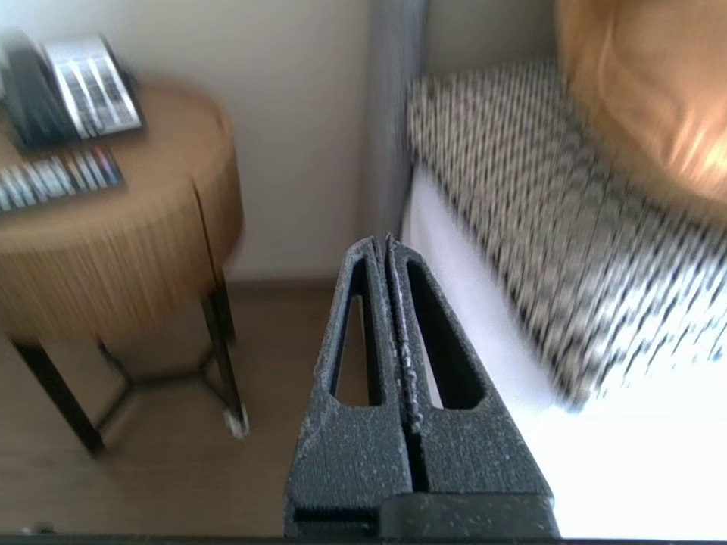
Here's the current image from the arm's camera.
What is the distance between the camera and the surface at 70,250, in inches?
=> Around 18.0 inches.
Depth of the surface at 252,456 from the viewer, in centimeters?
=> Close to 88.7 centimeters.
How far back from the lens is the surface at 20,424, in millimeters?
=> I'd say 889 millimeters.
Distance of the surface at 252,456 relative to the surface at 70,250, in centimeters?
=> Around 56.7 centimeters.
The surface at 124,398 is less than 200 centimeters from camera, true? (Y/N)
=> Y
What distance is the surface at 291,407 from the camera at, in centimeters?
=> Around 95.9 centimeters.
